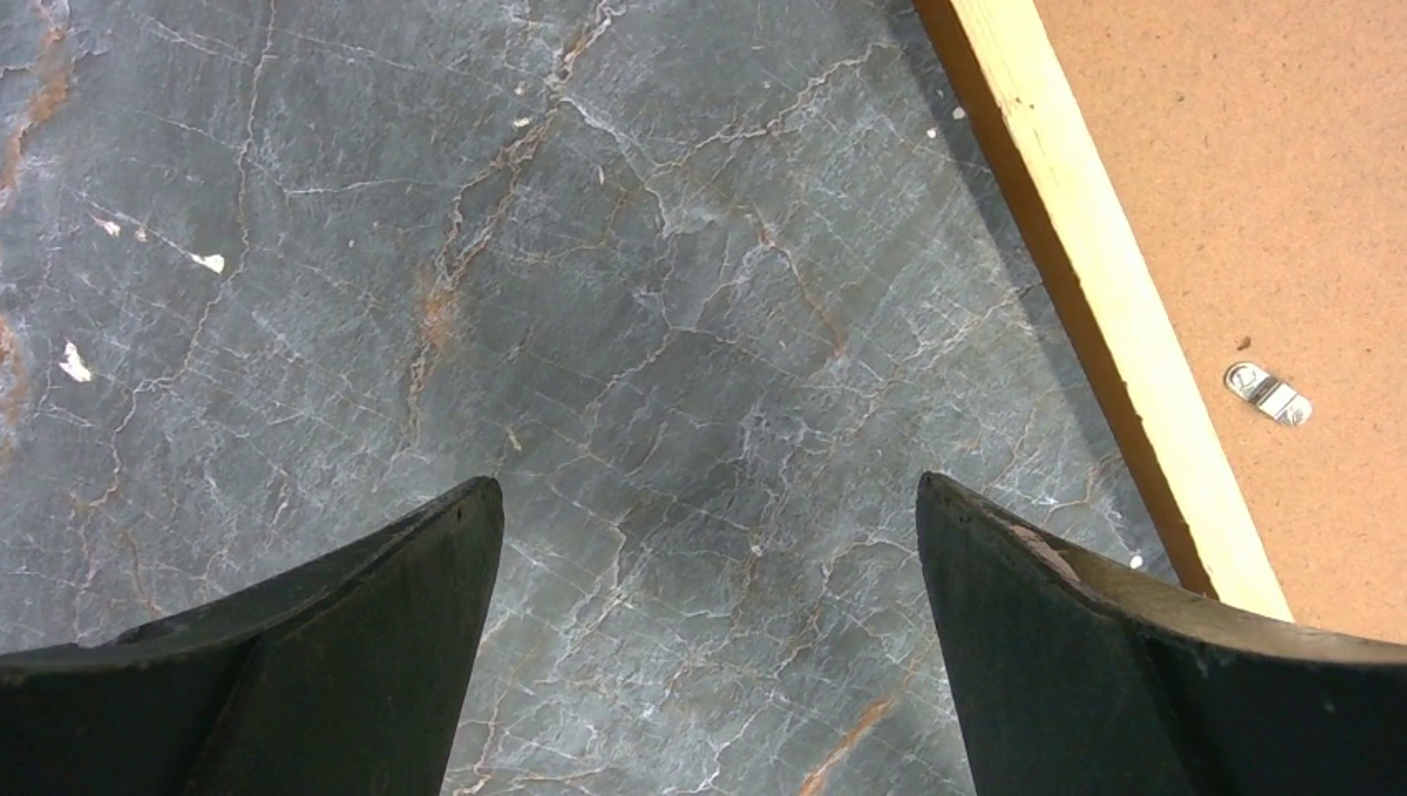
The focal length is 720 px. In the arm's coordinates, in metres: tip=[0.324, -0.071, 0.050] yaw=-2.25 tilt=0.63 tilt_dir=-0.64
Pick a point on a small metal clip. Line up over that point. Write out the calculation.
Small metal clip: at (1263, 390)
Going straight down, the gripper lands at: (711, 432)
Error right in the picture ≈ 0.135 m
Error up in the picture ≈ 0.014 m
Picture right, in the arm's axes = (cos(yaw), sin(yaw)) = (cos(-2.25), sin(-2.25)) = (-0.628, -0.778)
Picture up, in the arm's axes = (-sin(yaw), cos(yaw)) = (0.778, -0.628)
Move = error right × picture right + error up × picture up = 0.135 × (-0.628, -0.778) + 0.014 × (0.778, -0.628) = (-0.074, -0.114) m
Target = tip + move = (0.324, -0.071) + (-0.074, -0.114) = (0.250, -0.185) m
Distance to move = √((-0.074)² + (-0.114)²) = 0.136 m
Lined up before the move (within 0.02 m)? 0.136 ≥ 0.02, so no
